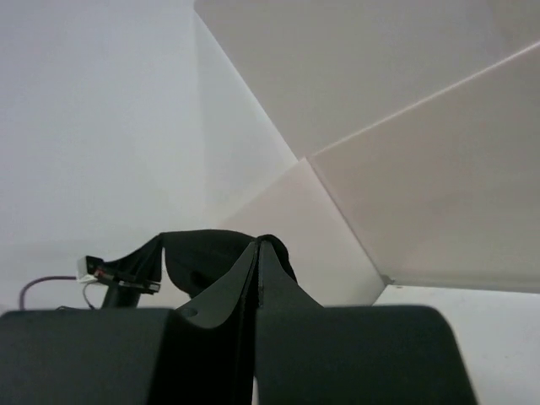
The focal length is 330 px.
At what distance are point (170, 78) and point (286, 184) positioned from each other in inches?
19.48

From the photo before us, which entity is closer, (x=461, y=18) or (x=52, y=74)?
(x=461, y=18)

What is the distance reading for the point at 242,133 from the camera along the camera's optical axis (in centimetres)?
111.0

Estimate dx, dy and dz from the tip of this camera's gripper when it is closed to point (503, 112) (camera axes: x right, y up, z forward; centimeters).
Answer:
(46.0, 20.1, 49.4)

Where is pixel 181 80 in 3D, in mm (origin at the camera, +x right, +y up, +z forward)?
(-280, 390, 1031)

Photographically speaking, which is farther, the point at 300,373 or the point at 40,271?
the point at 40,271

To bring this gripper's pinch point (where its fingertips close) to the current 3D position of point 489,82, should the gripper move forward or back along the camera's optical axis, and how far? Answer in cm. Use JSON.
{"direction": "forward", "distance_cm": 48.0}

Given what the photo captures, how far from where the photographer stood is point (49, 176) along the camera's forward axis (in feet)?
2.72

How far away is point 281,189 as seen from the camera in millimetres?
1118

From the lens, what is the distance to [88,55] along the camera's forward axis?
35.66 inches

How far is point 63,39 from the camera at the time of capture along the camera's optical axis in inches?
34.71

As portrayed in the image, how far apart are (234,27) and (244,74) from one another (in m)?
0.15

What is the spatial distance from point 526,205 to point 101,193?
3.362 ft

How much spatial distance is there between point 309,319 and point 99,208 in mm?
959

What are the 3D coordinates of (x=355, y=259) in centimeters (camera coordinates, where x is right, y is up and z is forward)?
(31.5, -20.2, 124.2)

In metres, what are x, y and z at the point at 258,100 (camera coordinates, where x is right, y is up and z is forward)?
(-0.045, 0.369, 1.169)

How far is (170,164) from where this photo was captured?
0.98 metres

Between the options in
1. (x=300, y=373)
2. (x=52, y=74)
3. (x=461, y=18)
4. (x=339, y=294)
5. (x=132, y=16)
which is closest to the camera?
(x=300, y=373)

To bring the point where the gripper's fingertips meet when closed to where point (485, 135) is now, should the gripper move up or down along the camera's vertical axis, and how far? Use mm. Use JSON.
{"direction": "up", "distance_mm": 167}

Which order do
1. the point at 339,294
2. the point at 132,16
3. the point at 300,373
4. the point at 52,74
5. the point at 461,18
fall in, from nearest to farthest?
1. the point at 300,373
2. the point at 461,18
3. the point at 52,74
4. the point at 132,16
5. the point at 339,294

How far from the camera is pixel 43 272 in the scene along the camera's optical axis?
2.614 ft

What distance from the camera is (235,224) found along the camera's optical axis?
1.02 meters

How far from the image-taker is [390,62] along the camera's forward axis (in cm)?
76.0

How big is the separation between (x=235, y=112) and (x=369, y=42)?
0.49 meters

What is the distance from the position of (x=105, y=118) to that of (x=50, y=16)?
296mm

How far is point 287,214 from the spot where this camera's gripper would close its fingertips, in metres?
0.97

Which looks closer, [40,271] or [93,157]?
[40,271]
